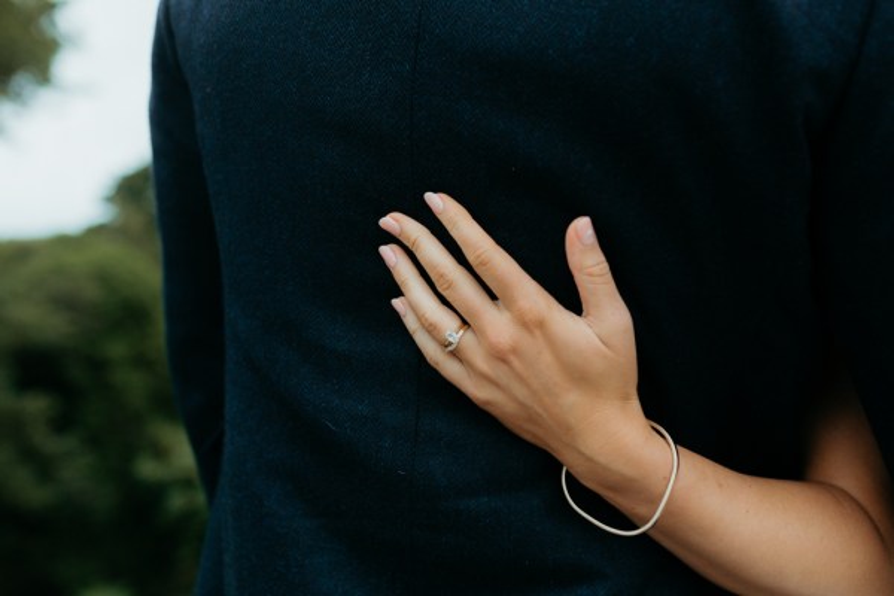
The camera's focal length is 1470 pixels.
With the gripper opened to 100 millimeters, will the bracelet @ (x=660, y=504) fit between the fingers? Yes.
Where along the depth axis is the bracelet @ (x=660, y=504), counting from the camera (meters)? 0.755 meters.
